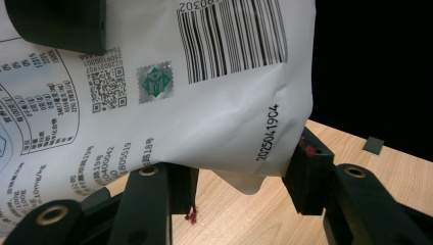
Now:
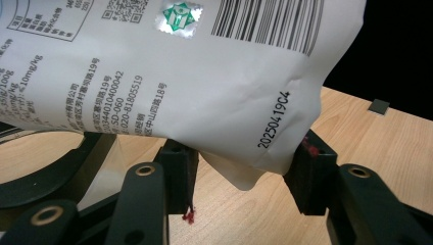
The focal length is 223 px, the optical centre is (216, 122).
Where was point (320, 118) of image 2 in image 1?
hidden
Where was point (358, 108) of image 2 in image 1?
[353, 148]
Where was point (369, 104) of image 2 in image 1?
[363, 143]
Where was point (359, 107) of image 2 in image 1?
[354, 147]
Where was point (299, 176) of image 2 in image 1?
on the gripper
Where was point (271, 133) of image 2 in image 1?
moved
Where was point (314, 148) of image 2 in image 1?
on the gripper
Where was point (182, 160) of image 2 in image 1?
moved
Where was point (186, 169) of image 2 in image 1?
on the gripper
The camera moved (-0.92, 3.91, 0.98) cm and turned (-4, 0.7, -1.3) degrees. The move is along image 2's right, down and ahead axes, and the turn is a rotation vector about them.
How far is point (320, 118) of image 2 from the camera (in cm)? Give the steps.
Match in image 1: hidden, so can't triangulate
Depth by eye ≈ 28.8 cm
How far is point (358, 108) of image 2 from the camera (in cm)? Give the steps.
Match in image 1: (353, 148)
Lens distortion: small
Without the rotation = (353, 148) rotated by (4, -0.7, 1.3) degrees = (348, 135)
Disparity in y = 135 − 108 = 27 px
Pixels from centre = 135 − 122 = 13 px
Depth = (focal length × move down − pixels from centre × move ahead) ÷ disparity = (223 × 3.91 − 13 × 0.98) ÷ 27 = (871.93 − 12.74) ÷ 27 = 859.19 ÷ 27 = 31.8 cm
